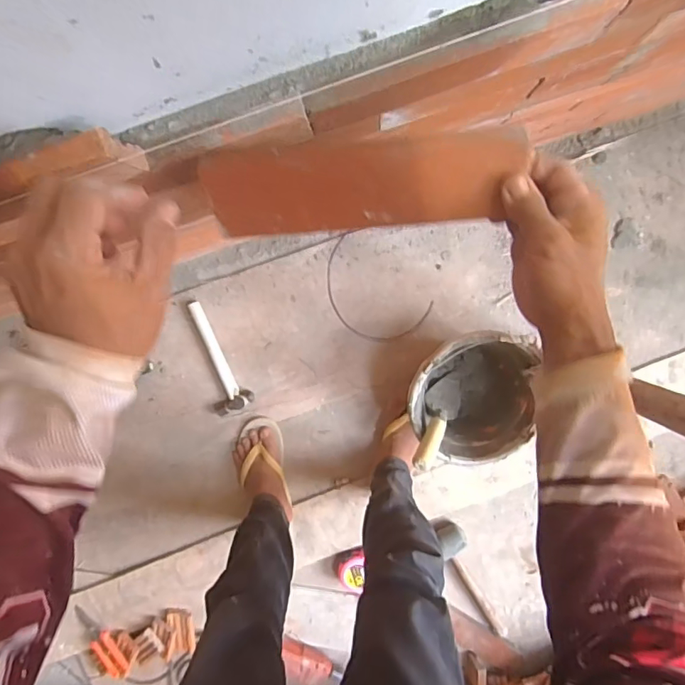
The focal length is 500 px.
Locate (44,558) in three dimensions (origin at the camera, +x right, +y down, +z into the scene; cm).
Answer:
(-17.3, 12.5, 28.8)

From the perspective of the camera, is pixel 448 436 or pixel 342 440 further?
pixel 342 440

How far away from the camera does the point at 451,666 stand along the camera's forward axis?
60.6 centimetres

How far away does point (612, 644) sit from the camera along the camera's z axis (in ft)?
1.039

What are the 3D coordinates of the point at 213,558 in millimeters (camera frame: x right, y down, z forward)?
(-302, 504, 1164)

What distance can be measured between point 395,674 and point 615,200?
92.5 centimetres

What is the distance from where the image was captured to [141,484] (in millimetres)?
1208

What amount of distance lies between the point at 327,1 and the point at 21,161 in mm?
214

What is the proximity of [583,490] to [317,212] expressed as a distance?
0.920 feet

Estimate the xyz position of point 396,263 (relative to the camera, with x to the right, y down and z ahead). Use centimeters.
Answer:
(11.6, -16.9, 106.0)

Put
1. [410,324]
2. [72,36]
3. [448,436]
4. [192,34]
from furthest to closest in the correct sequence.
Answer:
[410,324], [448,436], [192,34], [72,36]

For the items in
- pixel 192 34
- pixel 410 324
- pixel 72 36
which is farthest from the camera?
pixel 410 324

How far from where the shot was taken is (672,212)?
99.3cm

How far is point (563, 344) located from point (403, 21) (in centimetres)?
24.9

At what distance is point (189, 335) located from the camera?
3.626 ft

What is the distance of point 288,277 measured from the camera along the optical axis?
107.2 cm

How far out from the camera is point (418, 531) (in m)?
0.821

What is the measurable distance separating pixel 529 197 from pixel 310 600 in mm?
1120

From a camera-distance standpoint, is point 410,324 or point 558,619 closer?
point 558,619

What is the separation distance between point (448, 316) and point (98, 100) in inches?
32.52

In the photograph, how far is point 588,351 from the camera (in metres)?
0.353

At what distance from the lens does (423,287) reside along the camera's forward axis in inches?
41.64

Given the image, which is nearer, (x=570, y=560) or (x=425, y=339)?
(x=570, y=560)
